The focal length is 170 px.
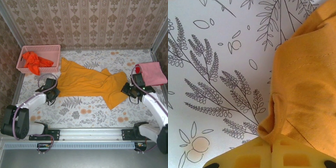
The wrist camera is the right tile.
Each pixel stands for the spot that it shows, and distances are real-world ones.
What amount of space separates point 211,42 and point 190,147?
67 mm

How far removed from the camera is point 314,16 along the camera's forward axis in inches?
4.54

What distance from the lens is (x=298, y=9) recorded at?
4.57 inches

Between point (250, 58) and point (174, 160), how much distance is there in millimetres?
79

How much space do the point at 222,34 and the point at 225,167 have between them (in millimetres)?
75

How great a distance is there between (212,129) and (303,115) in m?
0.063

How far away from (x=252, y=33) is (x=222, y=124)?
0.207ft

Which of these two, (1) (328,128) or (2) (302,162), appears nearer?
(2) (302,162)

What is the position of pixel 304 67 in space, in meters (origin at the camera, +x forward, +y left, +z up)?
(0.115, -0.037, 0.012)

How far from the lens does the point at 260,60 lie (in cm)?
11.4

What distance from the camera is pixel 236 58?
110 mm

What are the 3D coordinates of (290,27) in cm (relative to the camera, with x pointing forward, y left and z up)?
(11.6, -2.7, 4.0)

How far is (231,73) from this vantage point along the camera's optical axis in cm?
11.1

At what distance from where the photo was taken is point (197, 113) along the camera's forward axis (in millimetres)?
109

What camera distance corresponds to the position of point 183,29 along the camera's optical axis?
102 millimetres

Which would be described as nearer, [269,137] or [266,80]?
[269,137]

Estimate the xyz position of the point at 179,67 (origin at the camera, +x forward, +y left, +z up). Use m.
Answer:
(0.104, 0.043, 0.010)

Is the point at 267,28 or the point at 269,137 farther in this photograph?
the point at 267,28

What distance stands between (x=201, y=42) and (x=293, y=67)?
61mm

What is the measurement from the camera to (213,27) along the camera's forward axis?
0.105 metres

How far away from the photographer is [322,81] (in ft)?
0.390
